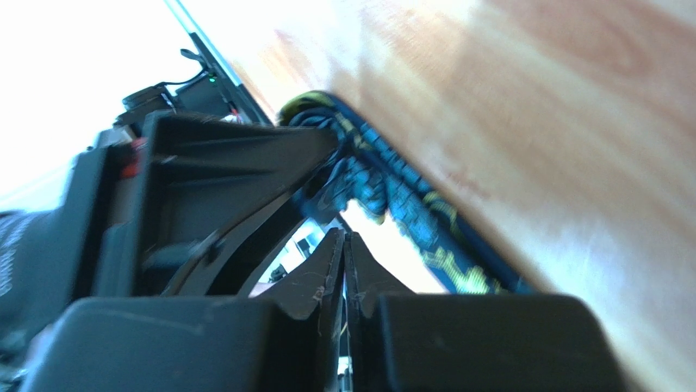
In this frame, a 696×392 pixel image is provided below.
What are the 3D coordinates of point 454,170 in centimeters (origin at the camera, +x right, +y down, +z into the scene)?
(3.5, -0.8, 11.1)

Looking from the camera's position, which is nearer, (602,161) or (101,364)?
(101,364)

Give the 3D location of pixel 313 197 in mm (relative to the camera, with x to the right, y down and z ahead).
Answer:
(-14, 1, 166)

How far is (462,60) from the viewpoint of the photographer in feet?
0.265

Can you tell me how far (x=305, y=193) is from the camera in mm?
165

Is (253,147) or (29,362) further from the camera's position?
(253,147)

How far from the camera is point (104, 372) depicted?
0.030 meters

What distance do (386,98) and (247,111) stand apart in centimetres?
34.4

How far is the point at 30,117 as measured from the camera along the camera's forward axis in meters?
0.718

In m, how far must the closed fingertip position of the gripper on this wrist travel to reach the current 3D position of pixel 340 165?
0.033

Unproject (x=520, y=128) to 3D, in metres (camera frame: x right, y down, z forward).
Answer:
(0.039, -0.015, 0.077)

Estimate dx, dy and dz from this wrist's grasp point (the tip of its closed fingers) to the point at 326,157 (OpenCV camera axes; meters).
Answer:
(-0.007, -0.034, 0.007)

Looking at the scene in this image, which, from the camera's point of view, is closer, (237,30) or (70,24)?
(237,30)

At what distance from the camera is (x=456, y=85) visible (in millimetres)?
88

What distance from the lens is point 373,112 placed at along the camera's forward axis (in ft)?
0.458

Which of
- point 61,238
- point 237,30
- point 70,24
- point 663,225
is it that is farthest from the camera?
point 70,24

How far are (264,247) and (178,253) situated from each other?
0.170ft

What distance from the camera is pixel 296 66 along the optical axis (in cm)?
19.2

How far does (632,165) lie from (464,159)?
0.149ft

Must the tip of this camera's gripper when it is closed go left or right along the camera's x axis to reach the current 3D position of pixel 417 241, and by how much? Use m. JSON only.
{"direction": "right", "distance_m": 0.031}

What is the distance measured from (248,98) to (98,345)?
431 mm

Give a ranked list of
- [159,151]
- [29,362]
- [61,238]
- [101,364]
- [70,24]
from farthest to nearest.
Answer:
[70,24] > [159,151] > [61,238] > [29,362] > [101,364]

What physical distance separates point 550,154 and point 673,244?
0.085ft

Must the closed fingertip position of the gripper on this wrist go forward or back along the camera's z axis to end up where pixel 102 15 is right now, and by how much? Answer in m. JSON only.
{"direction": "forward", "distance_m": 0.546}

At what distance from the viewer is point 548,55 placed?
2.44 inches

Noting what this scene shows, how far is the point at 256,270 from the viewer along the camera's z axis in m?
0.161

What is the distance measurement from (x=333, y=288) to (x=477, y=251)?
61 millimetres
